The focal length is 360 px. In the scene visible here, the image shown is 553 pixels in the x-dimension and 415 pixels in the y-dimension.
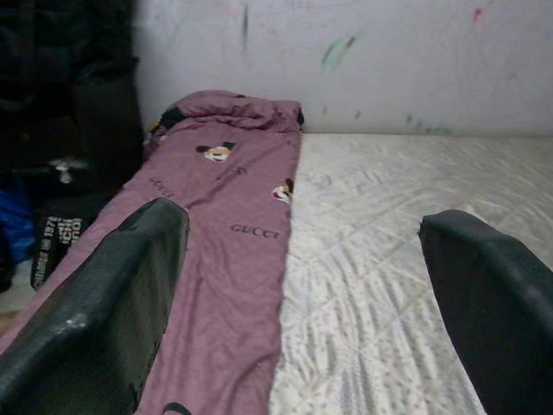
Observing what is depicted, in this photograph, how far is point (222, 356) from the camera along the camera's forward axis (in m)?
0.48

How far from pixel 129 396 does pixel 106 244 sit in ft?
0.10

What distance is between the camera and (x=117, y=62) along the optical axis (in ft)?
3.13

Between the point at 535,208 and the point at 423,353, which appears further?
the point at 535,208

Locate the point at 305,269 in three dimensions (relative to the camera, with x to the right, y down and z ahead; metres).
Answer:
(0.053, 0.115, 0.672)

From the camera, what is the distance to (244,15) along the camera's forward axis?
116.2 centimetres

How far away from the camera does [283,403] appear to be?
454 mm

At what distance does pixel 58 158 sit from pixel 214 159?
1.483 ft

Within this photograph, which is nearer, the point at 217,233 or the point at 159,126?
the point at 217,233

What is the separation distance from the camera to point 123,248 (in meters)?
0.07

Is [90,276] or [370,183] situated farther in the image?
[370,183]

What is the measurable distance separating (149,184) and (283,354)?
57.4 centimetres

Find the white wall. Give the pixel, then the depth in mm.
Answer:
(346, 48), 1200 mm

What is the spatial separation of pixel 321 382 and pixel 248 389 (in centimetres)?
10.2

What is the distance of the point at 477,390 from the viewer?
77 millimetres

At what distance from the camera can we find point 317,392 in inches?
18.35

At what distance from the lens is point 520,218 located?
811 millimetres

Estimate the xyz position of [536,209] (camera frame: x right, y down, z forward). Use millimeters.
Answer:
(617, 4, 851)
